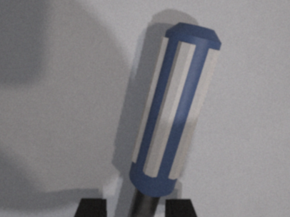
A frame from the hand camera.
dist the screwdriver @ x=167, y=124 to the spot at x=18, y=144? 5.8 cm.
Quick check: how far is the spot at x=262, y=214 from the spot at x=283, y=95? 5.2 cm.
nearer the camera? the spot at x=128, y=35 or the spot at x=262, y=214 The spot at x=128, y=35.
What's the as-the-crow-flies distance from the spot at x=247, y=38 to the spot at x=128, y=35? 4.0 cm.
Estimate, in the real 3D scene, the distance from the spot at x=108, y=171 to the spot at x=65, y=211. 2.7 cm.
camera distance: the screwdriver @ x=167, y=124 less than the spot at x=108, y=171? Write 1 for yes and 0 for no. 1
